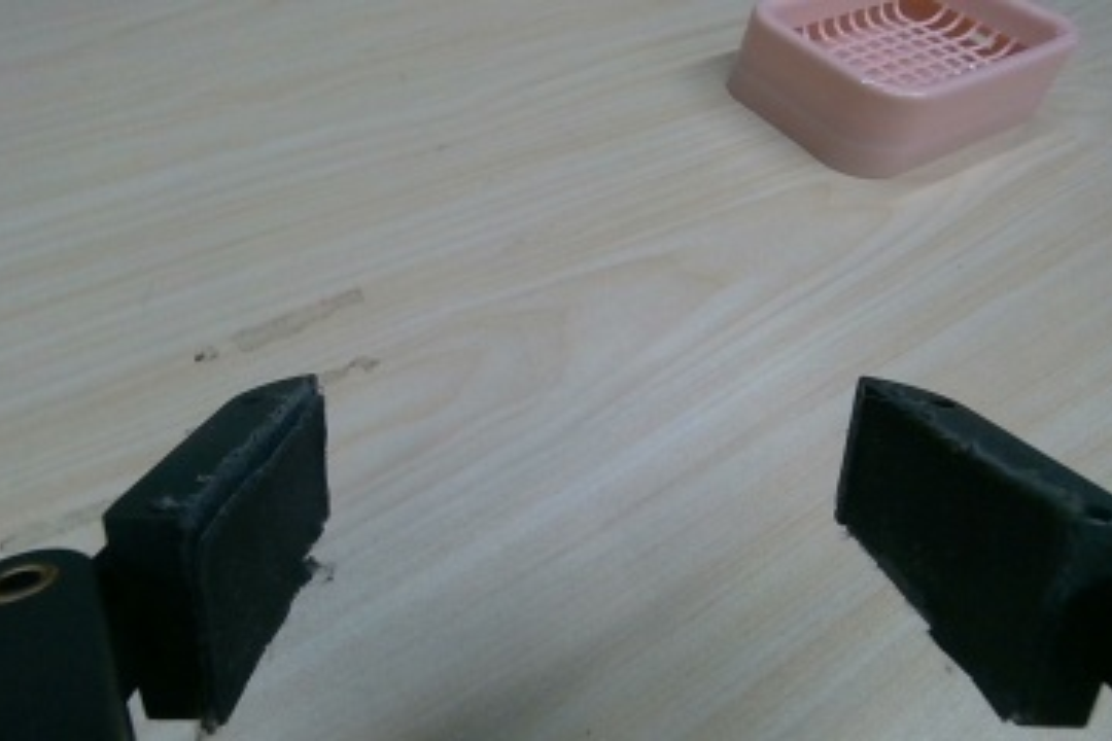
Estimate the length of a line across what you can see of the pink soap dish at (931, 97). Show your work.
Real size ≈ 12.5 cm
Edge pixels: (730, 87), (1045, 87)
Size in pixels = 1045 - 730 = 315 px
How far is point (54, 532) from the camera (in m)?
0.157
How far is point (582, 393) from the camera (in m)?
0.190
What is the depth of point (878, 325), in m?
0.211
